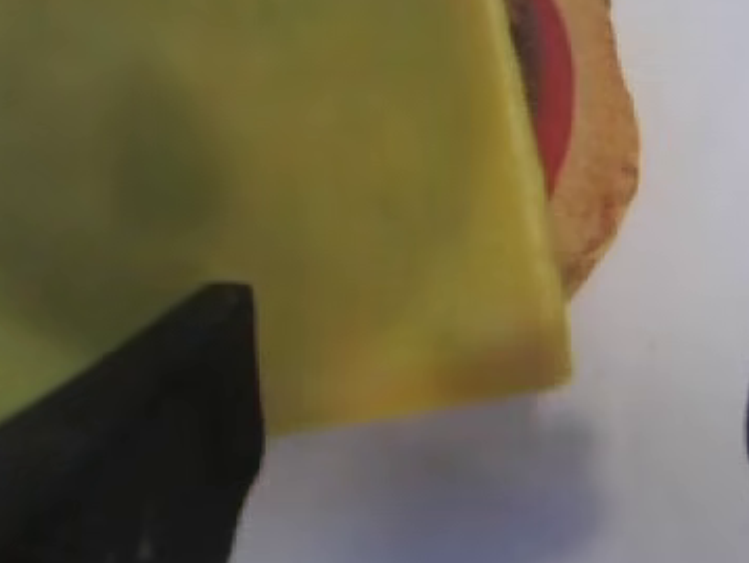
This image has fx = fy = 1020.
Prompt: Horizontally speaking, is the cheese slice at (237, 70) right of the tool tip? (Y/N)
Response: N.

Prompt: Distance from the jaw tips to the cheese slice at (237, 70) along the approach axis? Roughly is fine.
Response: 4 centimeters.

